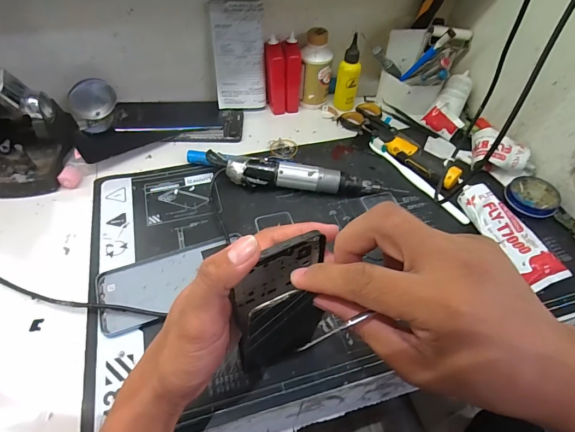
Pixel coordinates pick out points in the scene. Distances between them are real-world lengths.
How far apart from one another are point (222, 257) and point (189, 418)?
18.2 centimetres

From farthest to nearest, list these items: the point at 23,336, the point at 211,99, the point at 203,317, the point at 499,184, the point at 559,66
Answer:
the point at 211,99
the point at 499,184
the point at 559,66
the point at 23,336
the point at 203,317

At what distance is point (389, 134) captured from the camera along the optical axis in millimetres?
551

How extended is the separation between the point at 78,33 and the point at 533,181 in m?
0.661

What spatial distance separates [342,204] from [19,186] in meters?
0.411

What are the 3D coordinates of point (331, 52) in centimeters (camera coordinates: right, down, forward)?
(6.9, -25.8, 57.9)

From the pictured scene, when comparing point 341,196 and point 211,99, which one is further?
point 211,99

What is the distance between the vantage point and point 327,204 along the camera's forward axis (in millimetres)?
489

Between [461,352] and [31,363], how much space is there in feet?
1.213

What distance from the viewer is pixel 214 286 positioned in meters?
0.213

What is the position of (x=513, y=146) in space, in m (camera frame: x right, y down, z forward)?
(0.315, -0.096, 0.510)

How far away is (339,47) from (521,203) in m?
0.359

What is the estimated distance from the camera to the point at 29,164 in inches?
19.18

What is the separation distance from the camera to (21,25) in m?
0.488

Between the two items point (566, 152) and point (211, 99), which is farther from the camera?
point (211, 99)

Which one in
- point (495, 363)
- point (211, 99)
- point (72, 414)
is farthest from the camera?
point (211, 99)

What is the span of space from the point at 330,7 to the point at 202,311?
0.517 metres

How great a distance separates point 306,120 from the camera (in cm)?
60.8

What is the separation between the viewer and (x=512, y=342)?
0.174 m

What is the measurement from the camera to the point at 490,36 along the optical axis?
553 mm

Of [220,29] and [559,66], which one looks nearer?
[559,66]

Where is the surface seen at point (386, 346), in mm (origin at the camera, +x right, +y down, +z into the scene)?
(54, 71, 200)

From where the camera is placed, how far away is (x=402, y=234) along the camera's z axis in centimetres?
18.6
